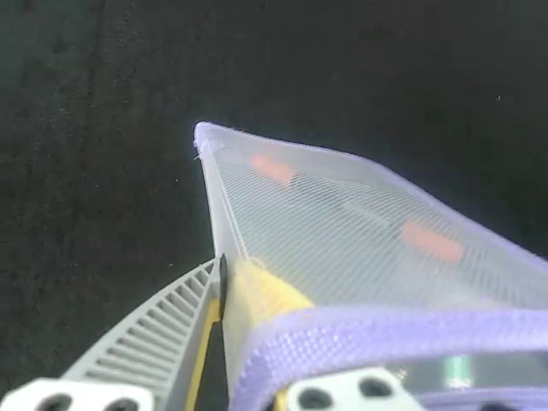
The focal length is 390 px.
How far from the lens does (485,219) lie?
1.043ft

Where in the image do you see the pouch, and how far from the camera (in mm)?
(360,230), 235 mm

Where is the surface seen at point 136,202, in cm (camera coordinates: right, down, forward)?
(-9.5, 0.2, 28.9)

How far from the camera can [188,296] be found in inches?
4.25

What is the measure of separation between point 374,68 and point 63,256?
0.909ft

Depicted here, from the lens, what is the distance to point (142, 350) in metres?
0.09

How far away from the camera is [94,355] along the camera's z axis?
0.08m

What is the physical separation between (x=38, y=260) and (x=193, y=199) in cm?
11.7

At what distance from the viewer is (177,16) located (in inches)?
11.79

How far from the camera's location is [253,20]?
0.31 metres

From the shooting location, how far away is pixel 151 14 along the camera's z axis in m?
0.30

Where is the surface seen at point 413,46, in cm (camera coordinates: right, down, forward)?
(12.1, -12.5, 31.9)

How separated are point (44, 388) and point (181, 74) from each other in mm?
263

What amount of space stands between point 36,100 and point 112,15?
0.09 meters

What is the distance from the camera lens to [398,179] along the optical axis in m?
0.31
